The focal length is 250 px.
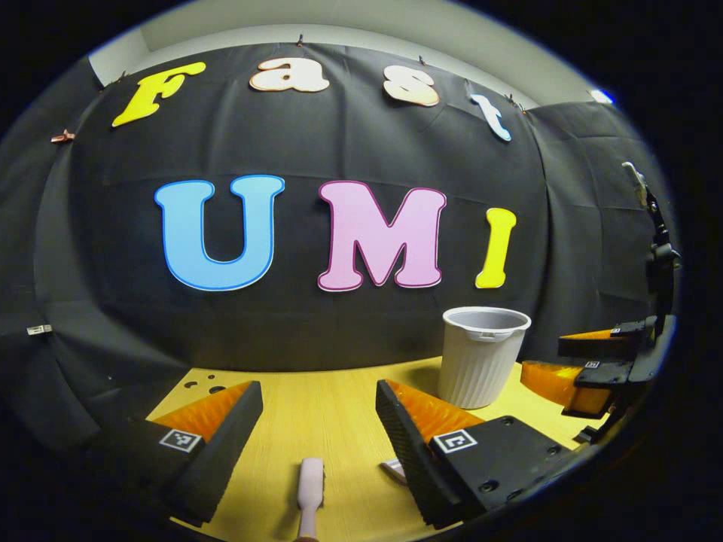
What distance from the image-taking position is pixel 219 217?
0.455m

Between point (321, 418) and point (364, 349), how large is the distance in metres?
0.255

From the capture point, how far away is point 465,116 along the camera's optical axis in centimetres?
58.8

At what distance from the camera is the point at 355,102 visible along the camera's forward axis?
0.491 meters

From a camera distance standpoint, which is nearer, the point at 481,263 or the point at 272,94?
the point at 272,94

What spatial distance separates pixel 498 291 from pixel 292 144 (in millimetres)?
790

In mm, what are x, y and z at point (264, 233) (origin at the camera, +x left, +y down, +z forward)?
(211, -95, 495)

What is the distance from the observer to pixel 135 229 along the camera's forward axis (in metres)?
0.377

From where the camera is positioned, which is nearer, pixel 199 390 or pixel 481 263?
pixel 199 390

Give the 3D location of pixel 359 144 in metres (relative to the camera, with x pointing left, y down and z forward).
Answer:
(-0.009, -0.352, 0.522)

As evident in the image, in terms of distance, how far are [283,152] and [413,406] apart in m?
0.571

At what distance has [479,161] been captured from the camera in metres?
0.631

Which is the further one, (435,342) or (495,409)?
(435,342)

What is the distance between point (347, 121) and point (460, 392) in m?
0.778

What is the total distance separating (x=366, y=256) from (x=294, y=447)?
19.92 inches

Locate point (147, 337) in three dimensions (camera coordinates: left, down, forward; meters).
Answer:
(0.560, 0.207, 0.432)

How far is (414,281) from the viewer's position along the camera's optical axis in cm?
63.9

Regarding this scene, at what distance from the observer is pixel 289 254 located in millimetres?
527

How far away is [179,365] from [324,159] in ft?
2.406

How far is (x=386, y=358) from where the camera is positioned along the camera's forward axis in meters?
0.669

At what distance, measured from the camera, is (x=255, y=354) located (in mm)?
559
